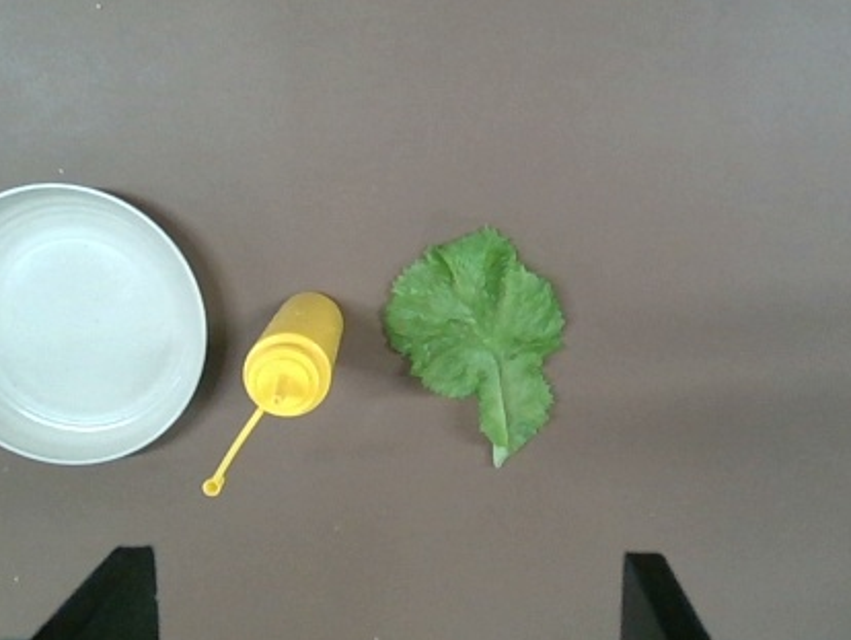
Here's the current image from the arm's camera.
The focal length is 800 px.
(1) Is the yellow squeeze bottle on the gripper's right or left side? Tell me briefly.
Solution: Confirmed: left.
(2) Is the gripper lined up with the leaf to within 45 millimetres?
Solution: Yes
(3) Along the gripper's pointing direction, how far is the fingertip plane from the yellow squeeze bottle? Tell me briefly.
Solution: About 265 millimetres.
